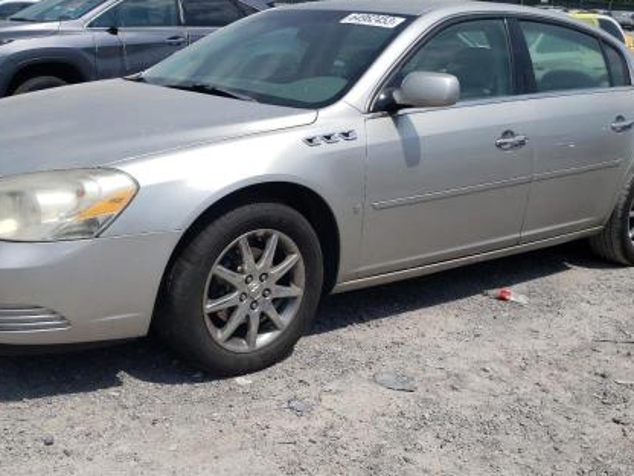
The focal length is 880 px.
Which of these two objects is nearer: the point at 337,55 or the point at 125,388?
the point at 125,388

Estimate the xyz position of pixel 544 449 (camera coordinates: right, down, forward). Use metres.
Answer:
(0.86, 0.80, 3.38)

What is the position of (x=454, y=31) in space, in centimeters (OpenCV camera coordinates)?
(70, -105, 455)

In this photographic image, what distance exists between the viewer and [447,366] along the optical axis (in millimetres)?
4050

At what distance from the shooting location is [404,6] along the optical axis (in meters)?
4.68

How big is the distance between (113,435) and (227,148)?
48.1 inches

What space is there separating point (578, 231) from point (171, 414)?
295 centimetres

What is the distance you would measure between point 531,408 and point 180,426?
146 cm

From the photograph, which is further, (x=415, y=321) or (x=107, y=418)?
(x=415, y=321)

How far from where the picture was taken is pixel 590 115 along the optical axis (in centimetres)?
510

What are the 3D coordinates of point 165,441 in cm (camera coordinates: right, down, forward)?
(-56, 75, 320)

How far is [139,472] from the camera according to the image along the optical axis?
9.83ft

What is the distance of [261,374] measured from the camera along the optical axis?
3.82 meters

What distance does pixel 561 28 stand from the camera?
206 inches

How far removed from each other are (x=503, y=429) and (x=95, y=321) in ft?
5.42

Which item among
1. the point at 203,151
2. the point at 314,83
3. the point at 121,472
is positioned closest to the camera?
the point at 121,472

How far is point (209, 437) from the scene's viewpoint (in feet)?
10.7

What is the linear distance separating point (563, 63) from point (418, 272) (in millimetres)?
1606

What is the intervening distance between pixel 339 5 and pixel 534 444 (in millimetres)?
2618

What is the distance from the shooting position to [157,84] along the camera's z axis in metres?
4.68

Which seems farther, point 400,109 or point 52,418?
point 400,109

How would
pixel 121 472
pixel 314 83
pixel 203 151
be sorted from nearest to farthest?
pixel 121 472 < pixel 203 151 < pixel 314 83

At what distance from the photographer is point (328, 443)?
329 cm
